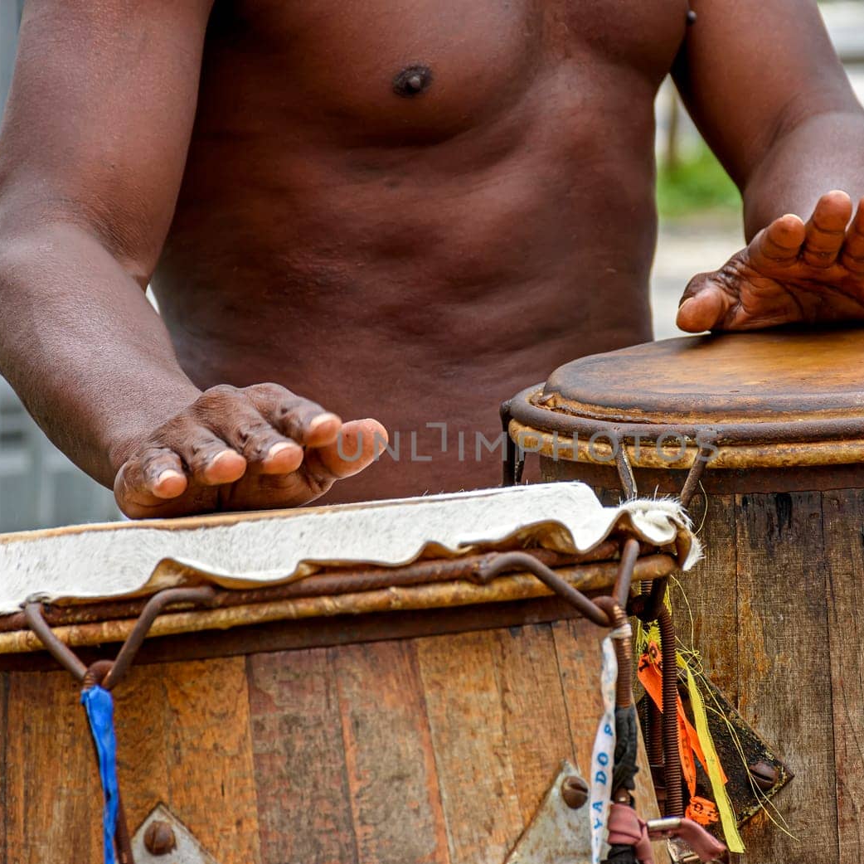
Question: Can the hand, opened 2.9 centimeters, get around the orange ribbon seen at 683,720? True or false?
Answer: true

